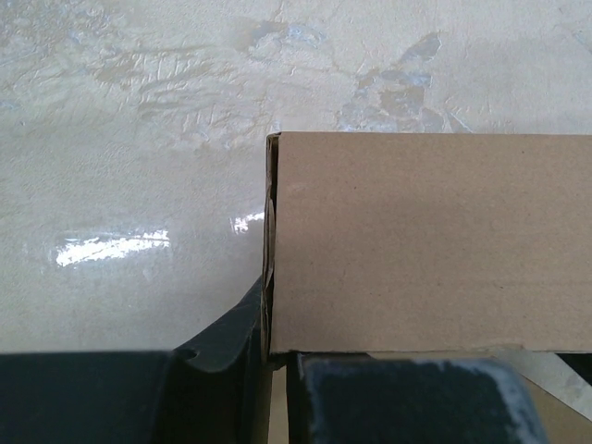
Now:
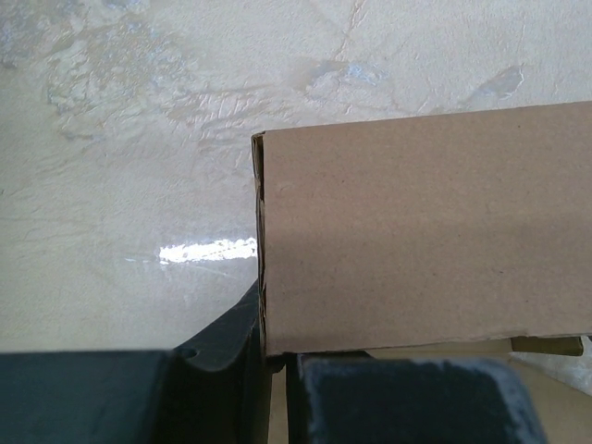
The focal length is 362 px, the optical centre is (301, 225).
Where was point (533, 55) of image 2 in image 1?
[447, 23]
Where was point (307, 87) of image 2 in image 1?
[250, 48]
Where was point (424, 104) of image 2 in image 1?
[361, 65]
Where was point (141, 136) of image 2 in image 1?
[67, 101]
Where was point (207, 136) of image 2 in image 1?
[148, 99]
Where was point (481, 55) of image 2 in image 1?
[406, 22]
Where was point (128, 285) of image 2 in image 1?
[74, 267]
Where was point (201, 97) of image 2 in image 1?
[134, 57]
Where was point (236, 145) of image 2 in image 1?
[181, 109]
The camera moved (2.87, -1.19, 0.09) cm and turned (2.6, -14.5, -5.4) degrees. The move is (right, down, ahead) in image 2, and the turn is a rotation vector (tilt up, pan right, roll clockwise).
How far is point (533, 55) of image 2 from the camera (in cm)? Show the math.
In image 1: (447, 23)
Lens distortion: small
Corrected for the turn = (447, 23) rotated by (-2.6, 14.5, 5.4) degrees = (584, 35)
Parallax in x = 584 - 533 = 51 px
Pixels from centre = 584 - 301 = 283 px
Depth = (focal length · move right - pixels from centre · move ahead) / parallax = (362 · 2.87 - 283 · 0.09) / 51 = (1038.94 - 25.47) / 51 = 1013.47 / 51 = 19.9 cm
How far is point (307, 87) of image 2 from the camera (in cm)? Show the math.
In image 1: (250, 48)
Lens distortion: small
Corrected for the turn = (250, 48) rotated by (-2.6, 14.5, 5.4) degrees = (358, 68)
Parallax in x = 358 - 307 = 51 px
Pixels from centre = 358 - 301 = 57 px
Depth = (focal length · move right - pixels from centre · move ahead) / parallax = (362 · 2.87 - 57 · 0.09) / 51 = (1038.94 - 5.13) / 51 = 1033.81 / 51 = 20.3 cm
